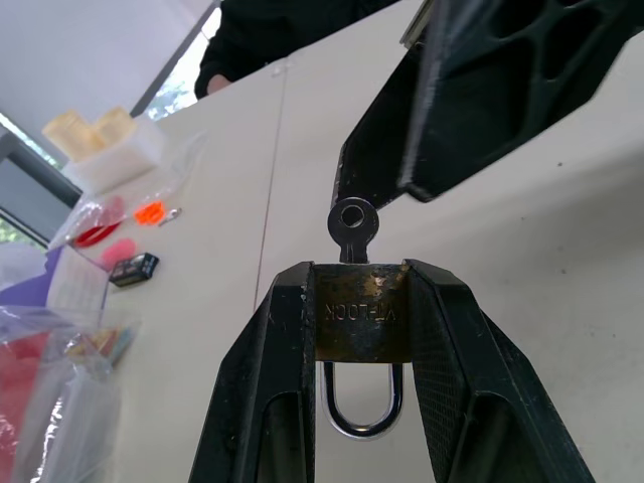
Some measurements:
Measured from the camera, the key located at (353, 230) is 10.6 cm away.
The brass padlock located at (363, 313) sits 9.0 cm from the camera.
The key located at (353, 230) and the spot at (437, 282) sit about 3.3 cm from each other.
The vector from the brass padlock located at (363, 313) to the spot at (502, 37) has a length of 6.0 cm.
Looking through the camera, the spot at (437, 282) is about 7.8 cm away.
Along the camera's viewing axis, the spot at (23, 230) is 84.3 cm out.
